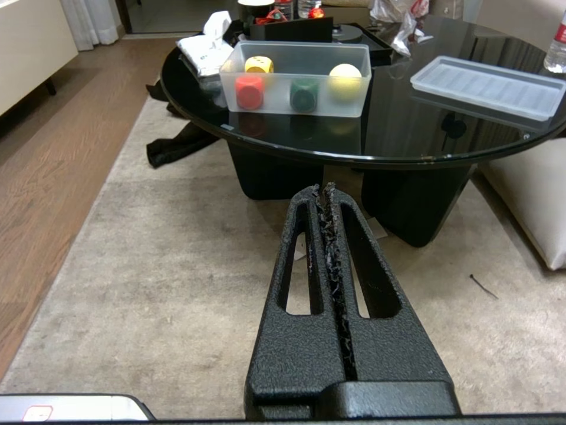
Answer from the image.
- What depth would a depth sensor at the camera report for point (154,25) (millimeters)?
- Around 2559 mm.
- Say the depth of point (539,58). (Unit: millimeters)
- Around 875 mm.
- How far from the camera would you say point (118,372) is (millimeters)?
- Around 765 mm.
- What's the distance from my viewpoint to point (565,19) (millimeters)?
- Around 769 mm.
- How much distance separates the camera from point (87,249) (millimeters)?
- Around 1023 mm.
- How far into the scene is point (275,90), counting from the camera (millimeters)?
- Around 661 mm.
